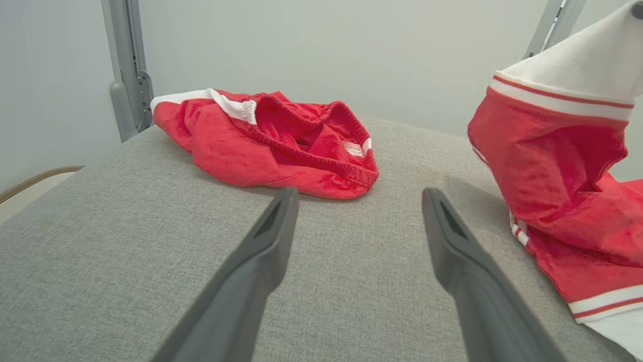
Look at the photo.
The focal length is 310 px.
[request] Report the depth value at the red garment seen at (553,153). In metres, please. Reply in plain English.
[reply] In this image, the depth of the red garment seen at (553,153) is roughly 0.249 meters.
[request] how far is the red garment seen at (553,153) from point (347,202) in real life
In metres, please. Reply in plain English.
[reply] The 3D distance between point (347,202) and the red garment seen at (553,153) comes to 0.191 meters.
[request] Need depth of point (494,298) from the camera. In metres, please. Reply in plain English.
[reply] The estimated depth of point (494,298) from the camera is 0.063 meters.
[request] What is the distance between the camera and point (370,158)? In metres, please. Reply in plain English.
[reply] In camera coordinates, point (370,158) has a depth of 0.345 meters.
[request] How far from the camera would you say point (295,144) is? In metres, please. Reply in plain English.
[reply] The distance between the lens and point (295,144) is 0.347 meters.
[request] From the viewpoint of this shot, is point (347,202) under 0.19 meters away?
[reply] no
